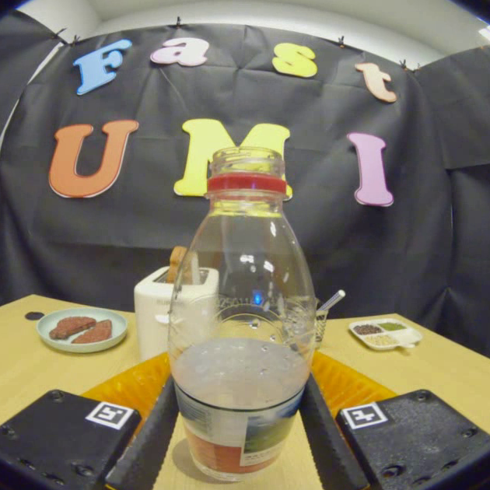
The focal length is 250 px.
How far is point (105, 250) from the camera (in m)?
0.65
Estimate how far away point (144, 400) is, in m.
0.08
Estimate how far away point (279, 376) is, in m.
0.08
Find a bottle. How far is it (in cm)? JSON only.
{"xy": [241, 337], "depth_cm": 8.3}
